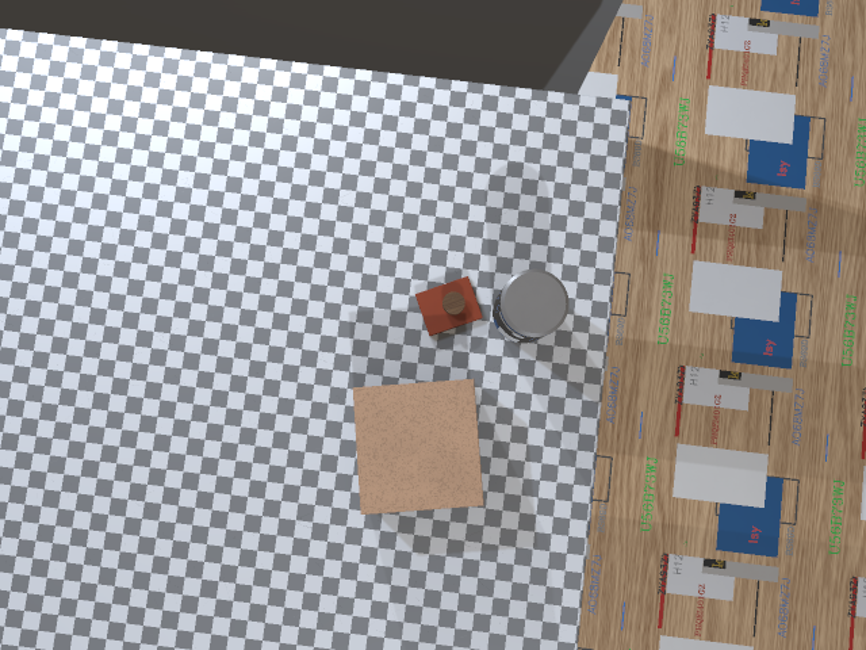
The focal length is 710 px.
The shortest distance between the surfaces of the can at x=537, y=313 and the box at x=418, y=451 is 0.066m.
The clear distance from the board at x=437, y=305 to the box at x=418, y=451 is 0.056m.
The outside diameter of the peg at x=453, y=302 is 0.027m.
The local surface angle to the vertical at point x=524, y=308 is 90 deg.
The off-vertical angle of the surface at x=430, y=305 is 90 deg.
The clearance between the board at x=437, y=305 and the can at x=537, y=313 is 0.013m.
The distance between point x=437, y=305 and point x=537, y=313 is 0.148m.
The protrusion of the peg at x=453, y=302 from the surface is 0.011m.
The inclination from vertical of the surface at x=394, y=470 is 90 deg.
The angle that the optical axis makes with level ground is 85 deg.
